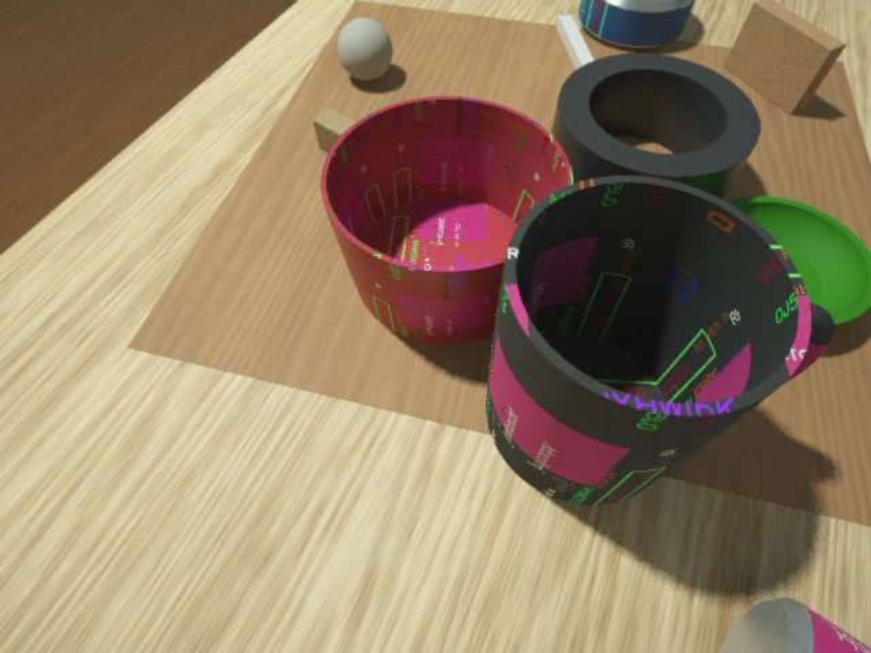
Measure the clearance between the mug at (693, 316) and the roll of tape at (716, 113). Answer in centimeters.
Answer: 7.1
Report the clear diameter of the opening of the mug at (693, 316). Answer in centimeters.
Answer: 8.4
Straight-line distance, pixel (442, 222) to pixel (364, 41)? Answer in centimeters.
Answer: 15.4
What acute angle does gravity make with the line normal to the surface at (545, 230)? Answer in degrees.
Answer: 90
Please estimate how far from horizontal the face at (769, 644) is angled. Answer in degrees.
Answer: 90
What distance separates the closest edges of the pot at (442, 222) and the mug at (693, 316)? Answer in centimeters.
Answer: 0.5
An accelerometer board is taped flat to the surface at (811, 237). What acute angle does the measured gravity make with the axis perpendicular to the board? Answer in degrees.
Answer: 47
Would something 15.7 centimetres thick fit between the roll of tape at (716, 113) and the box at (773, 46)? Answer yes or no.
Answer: No.
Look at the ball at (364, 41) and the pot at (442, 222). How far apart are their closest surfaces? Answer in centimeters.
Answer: 11.8
